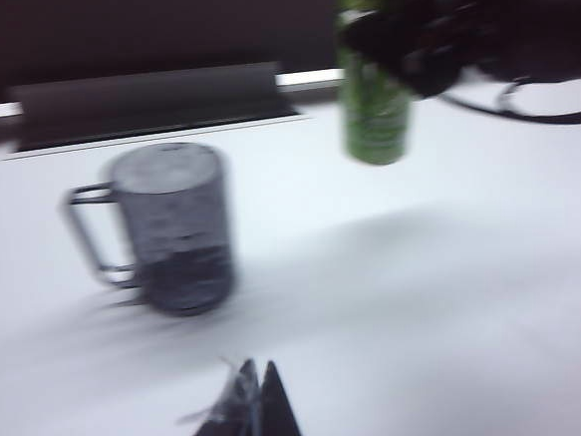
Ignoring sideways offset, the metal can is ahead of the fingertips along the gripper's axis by 25.7 centimeters.
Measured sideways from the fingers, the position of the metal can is 6.1 centimeters right.
